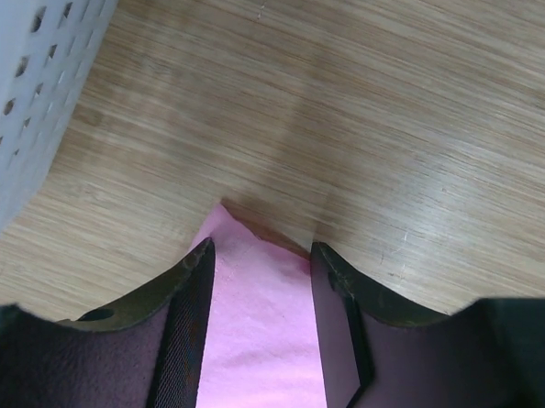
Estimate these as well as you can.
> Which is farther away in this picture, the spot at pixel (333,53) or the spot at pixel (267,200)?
The spot at pixel (267,200) is farther.
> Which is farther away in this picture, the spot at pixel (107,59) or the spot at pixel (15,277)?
The spot at pixel (15,277) is farther.
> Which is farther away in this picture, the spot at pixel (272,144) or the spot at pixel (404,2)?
The spot at pixel (272,144) is farther.
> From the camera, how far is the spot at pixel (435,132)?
Around 12.7 cm.
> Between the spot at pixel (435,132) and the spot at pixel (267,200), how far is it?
Around 6.7 cm.
